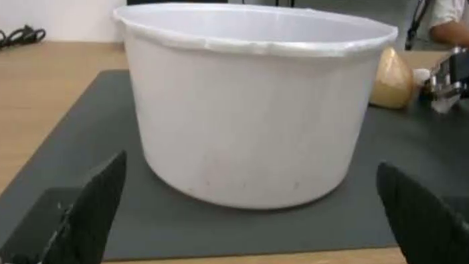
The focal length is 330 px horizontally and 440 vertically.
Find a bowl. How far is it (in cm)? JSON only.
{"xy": [253, 98], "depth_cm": 19.7}
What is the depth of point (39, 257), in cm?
8.0
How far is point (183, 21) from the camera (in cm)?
36.3
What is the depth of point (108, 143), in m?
0.325
